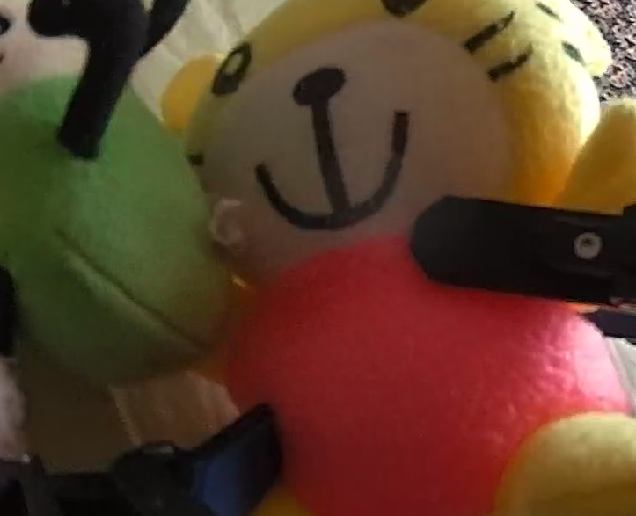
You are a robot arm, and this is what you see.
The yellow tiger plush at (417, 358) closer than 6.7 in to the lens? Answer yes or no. Yes
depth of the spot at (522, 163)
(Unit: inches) Approximately 4.7 in
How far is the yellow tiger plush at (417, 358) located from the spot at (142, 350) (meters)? Approximately 0.057 m
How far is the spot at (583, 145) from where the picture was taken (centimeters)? Approximately 11.9 cm
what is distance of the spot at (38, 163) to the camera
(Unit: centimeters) Approximately 12.0 cm
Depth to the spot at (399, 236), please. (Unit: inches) Approximately 5.0 in
